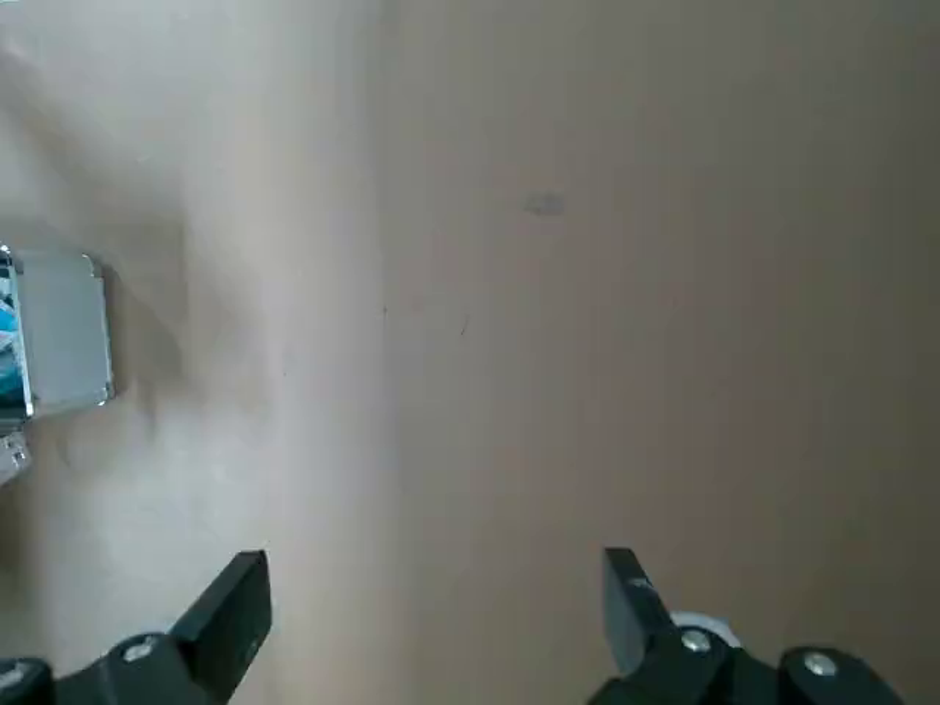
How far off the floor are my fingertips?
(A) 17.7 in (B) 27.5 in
(A)
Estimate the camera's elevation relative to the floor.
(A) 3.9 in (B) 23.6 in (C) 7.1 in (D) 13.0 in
(B)
